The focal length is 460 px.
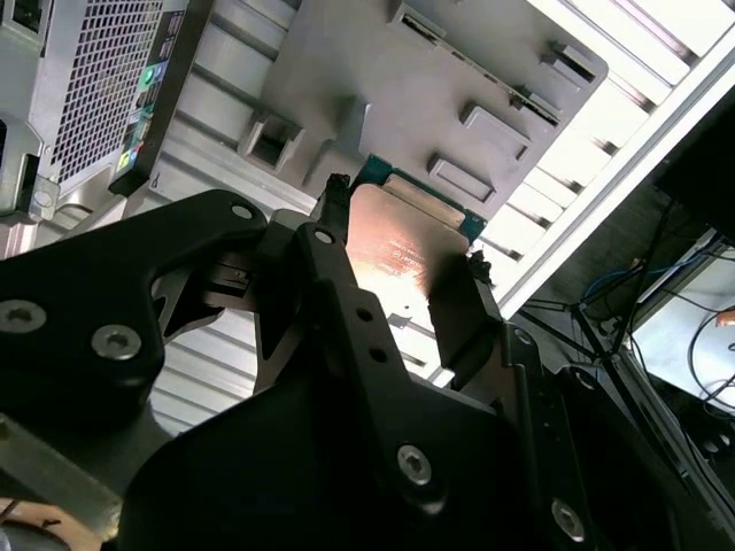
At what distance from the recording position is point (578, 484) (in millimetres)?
74

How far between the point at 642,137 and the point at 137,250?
0.404 m

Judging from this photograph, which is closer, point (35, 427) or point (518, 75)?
point (35, 427)

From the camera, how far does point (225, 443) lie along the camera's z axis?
61mm

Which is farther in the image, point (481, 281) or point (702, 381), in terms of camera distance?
point (702, 381)

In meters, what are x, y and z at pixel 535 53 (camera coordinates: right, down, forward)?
(0.124, -0.161, 0.330)

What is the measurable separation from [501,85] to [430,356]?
0.284 m

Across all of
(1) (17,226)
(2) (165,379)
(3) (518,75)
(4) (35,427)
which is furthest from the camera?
(2) (165,379)

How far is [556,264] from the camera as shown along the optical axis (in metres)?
0.432

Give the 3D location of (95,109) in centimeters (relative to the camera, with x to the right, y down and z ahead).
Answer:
(-15.5, -9.4, 25.9)

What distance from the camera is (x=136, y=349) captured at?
0.064 m

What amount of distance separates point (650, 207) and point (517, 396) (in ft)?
4.799

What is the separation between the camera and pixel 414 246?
14.7 centimetres

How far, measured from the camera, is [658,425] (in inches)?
42.11

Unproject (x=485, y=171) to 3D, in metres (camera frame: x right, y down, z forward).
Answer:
(0.099, -0.084, 0.377)

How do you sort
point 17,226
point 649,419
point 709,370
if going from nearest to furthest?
1. point 17,226
2. point 649,419
3. point 709,370

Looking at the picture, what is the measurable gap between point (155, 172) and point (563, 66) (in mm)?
332

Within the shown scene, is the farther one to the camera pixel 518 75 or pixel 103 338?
pixel 518 75

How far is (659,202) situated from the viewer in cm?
129.4

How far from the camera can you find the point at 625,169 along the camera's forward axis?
38.4 cm

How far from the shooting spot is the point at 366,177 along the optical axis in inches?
5.48

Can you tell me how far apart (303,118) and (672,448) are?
1163 mm

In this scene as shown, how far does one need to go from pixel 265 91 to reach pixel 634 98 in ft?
0.941
